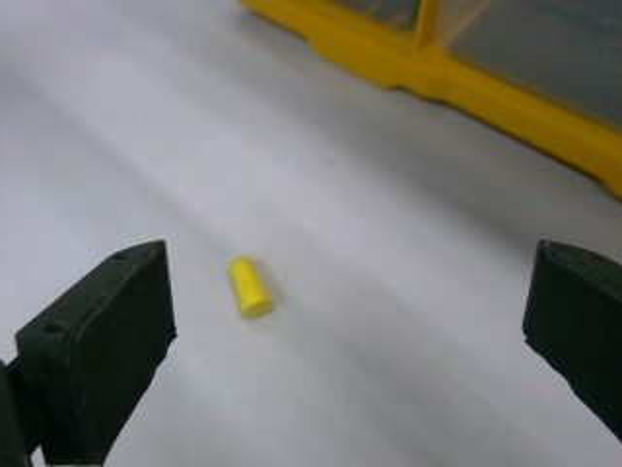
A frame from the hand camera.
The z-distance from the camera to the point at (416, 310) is 6.2 inches.
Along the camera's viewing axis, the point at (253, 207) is 7.4 inches out.
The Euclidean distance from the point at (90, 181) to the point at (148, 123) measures 1.7 inches.
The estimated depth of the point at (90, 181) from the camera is 8.0 inches.
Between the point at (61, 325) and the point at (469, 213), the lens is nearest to the point at (61, 325).
